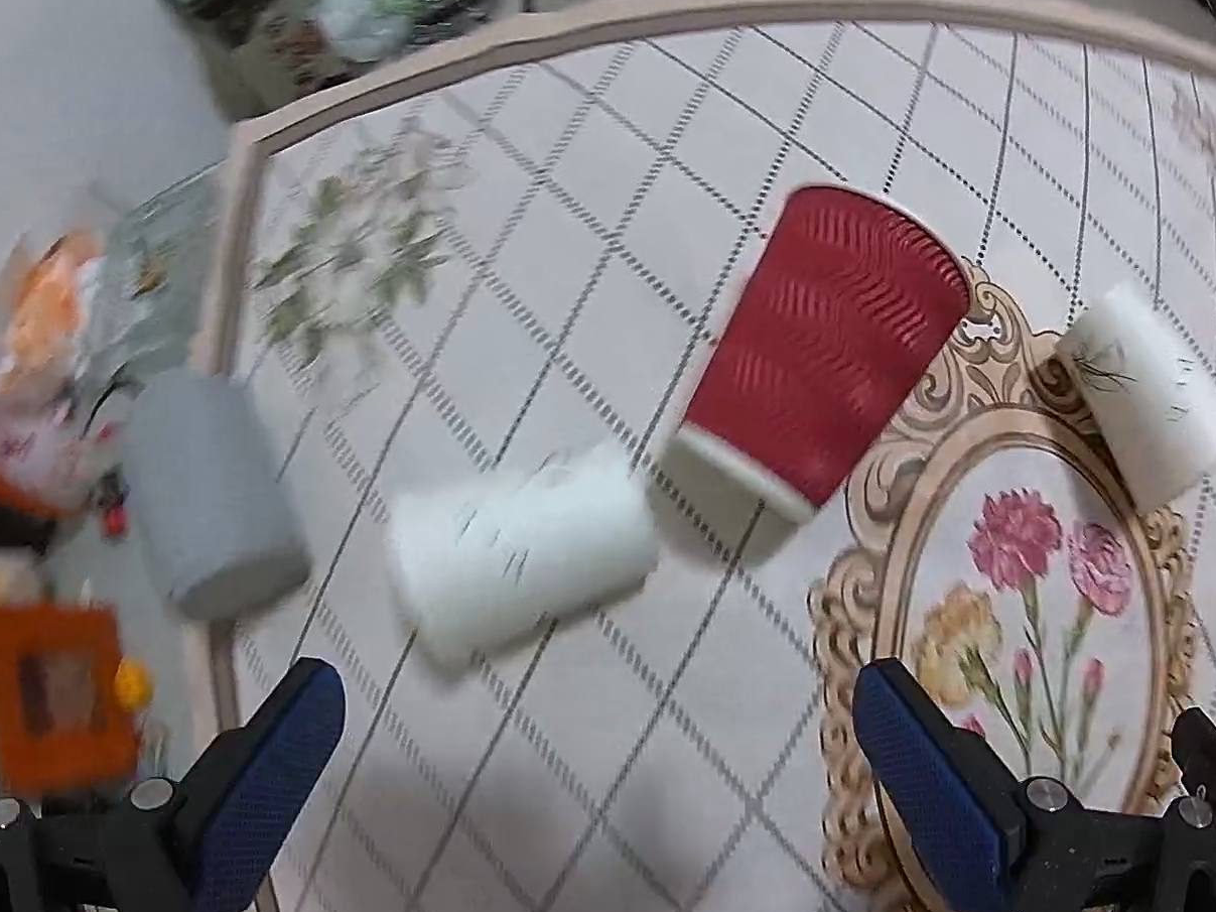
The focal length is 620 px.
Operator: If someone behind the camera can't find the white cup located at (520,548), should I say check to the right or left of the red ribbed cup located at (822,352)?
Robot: Left
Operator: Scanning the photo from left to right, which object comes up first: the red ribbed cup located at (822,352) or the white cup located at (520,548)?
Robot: The white cup
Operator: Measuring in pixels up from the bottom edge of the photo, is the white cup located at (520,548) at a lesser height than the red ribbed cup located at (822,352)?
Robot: Yes
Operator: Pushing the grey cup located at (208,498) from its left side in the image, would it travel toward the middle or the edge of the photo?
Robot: The middle
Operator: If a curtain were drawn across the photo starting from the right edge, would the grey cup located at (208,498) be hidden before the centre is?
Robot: No
